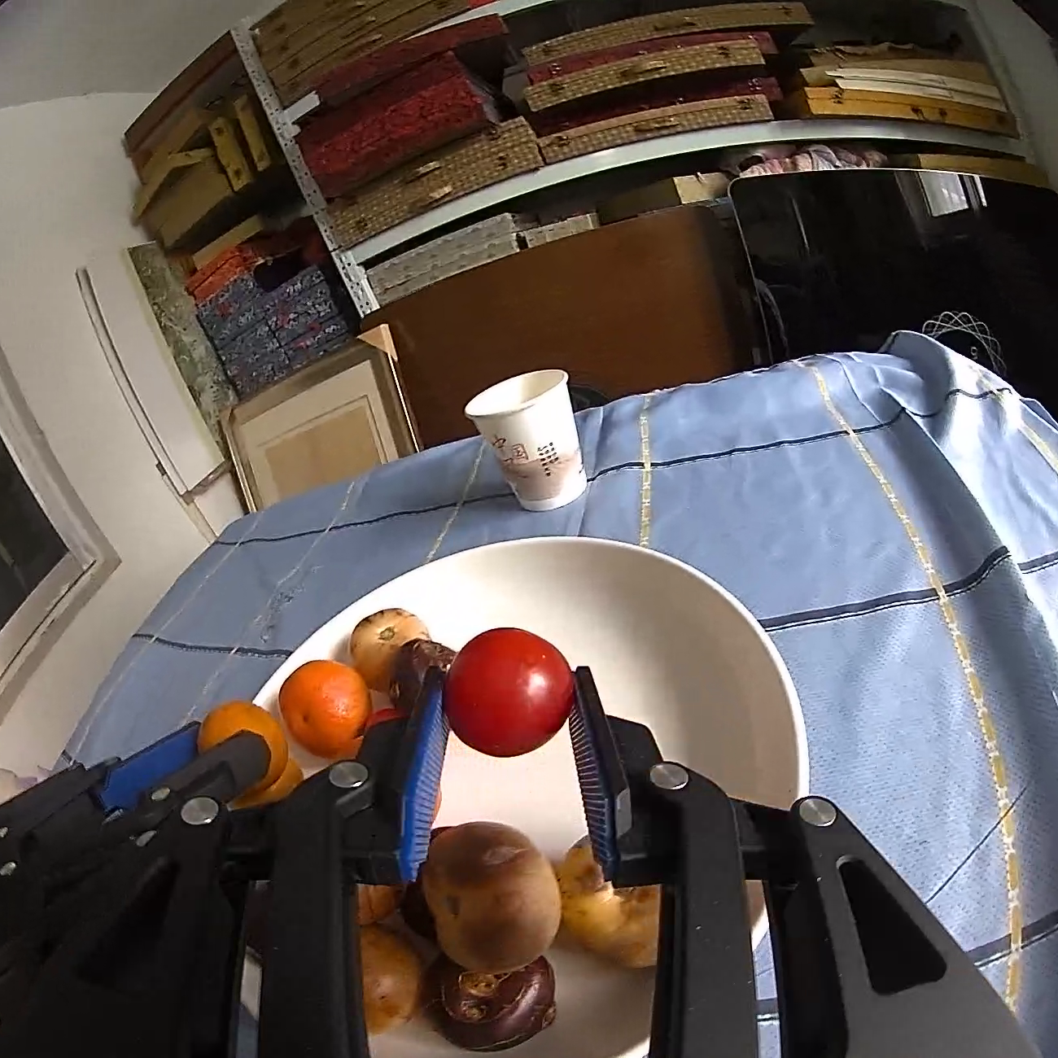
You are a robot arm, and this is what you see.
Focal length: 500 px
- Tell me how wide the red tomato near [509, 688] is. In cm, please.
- About 2.9 centimetres
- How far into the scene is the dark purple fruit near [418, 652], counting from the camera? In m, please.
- About 0.211 metres
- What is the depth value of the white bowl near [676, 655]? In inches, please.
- About 7.9 inches
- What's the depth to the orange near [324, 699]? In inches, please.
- About 8.2 inches
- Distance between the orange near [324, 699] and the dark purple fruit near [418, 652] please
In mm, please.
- About 49 millimetres
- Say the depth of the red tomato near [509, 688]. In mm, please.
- About 108 millimetres
